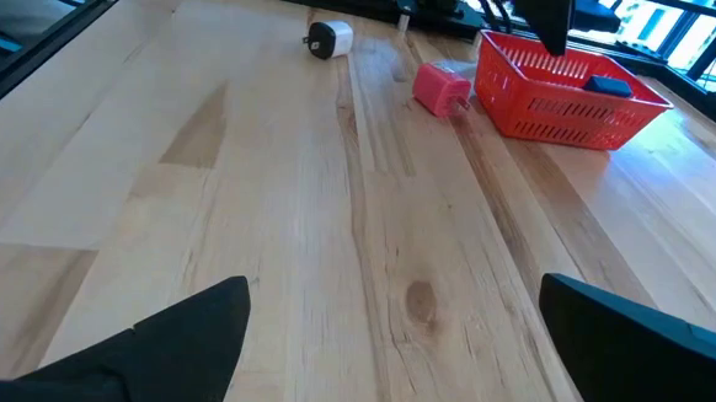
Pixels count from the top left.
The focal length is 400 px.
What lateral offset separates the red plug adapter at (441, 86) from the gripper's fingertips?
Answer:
5 centimetres right
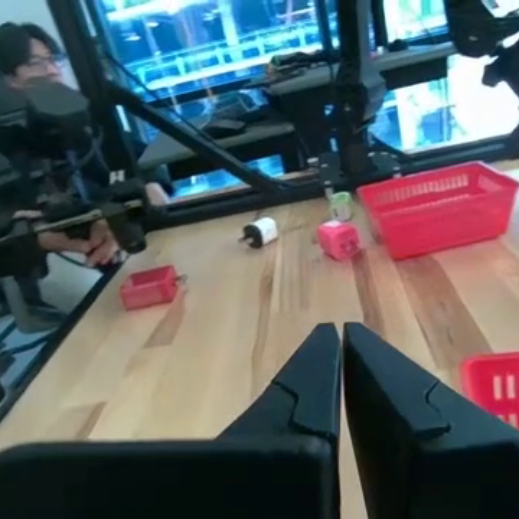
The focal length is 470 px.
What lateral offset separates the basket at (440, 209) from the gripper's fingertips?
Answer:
13 centimetres right
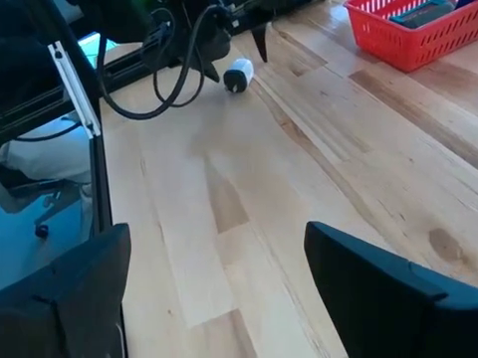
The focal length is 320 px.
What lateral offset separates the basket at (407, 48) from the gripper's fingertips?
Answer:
21 centimetres right
